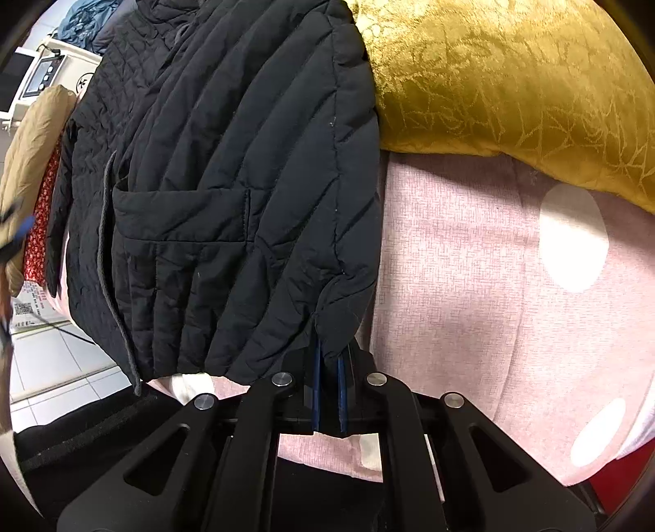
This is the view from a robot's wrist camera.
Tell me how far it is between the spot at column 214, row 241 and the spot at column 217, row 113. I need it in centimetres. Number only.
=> 8
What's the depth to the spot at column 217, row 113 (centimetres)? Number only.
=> 12
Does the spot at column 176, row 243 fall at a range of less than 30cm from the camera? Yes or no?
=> yes
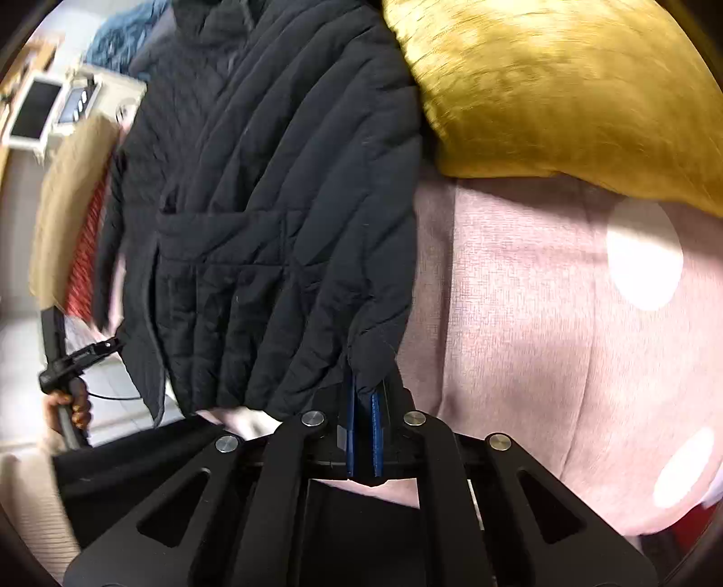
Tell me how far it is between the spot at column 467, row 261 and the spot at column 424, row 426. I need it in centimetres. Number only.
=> 11
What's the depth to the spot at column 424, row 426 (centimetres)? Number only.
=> 7
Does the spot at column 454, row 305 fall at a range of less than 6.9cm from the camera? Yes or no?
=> no
